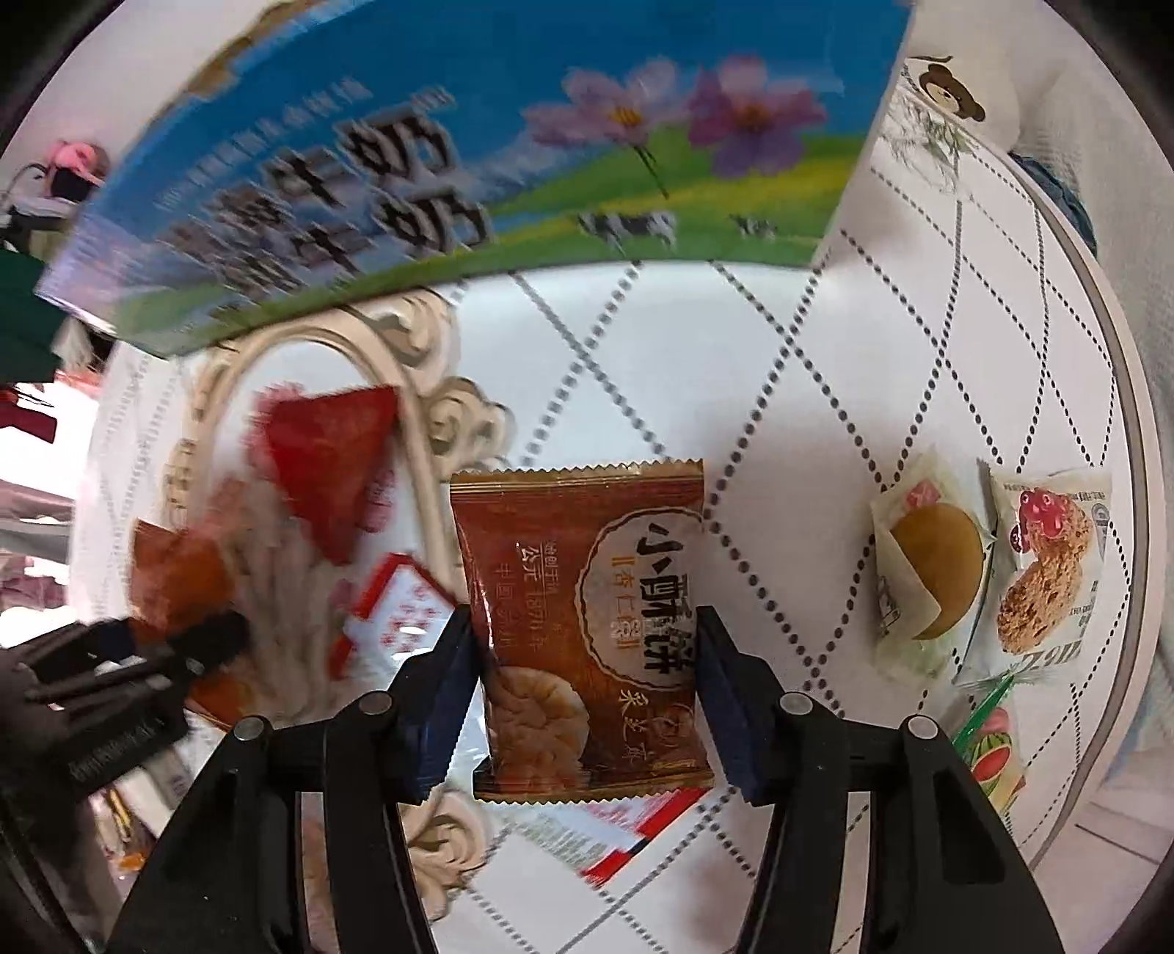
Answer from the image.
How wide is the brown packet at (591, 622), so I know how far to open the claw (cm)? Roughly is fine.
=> approximately 5 cm
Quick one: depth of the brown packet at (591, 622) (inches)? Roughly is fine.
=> approximately 4 in
